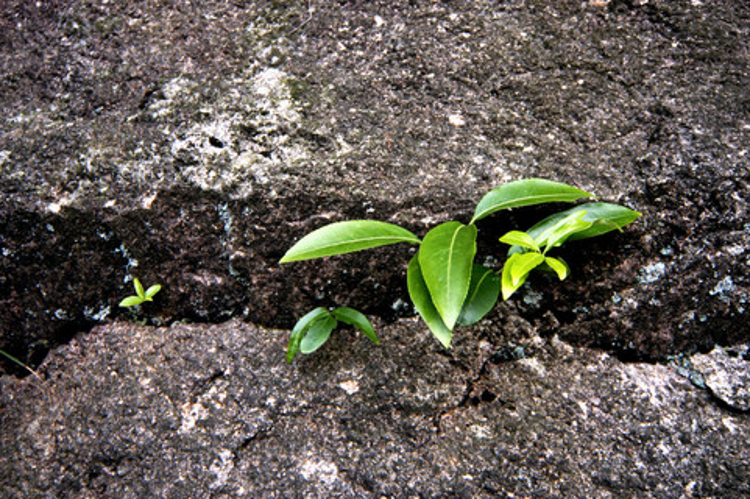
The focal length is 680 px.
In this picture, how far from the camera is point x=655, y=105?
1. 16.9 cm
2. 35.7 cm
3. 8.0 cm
2
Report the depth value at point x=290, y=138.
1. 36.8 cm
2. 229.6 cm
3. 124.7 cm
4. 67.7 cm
1
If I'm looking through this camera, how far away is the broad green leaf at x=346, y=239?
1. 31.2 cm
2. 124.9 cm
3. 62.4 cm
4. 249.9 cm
1
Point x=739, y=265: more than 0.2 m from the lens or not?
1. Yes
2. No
1
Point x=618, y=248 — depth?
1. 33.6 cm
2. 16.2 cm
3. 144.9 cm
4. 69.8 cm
1
